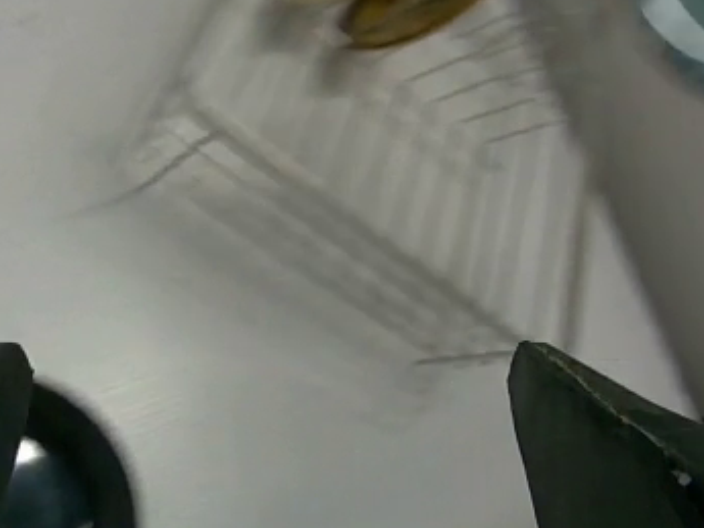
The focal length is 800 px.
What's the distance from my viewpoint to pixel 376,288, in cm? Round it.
approximately 57 centimeters
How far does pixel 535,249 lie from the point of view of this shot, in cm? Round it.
approximately 71 centimeters
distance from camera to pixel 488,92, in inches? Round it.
approximately 29 inches
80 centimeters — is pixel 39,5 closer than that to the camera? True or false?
true
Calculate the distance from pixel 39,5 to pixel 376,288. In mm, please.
approximately 289 millimeters
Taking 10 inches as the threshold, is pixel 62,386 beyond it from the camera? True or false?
true
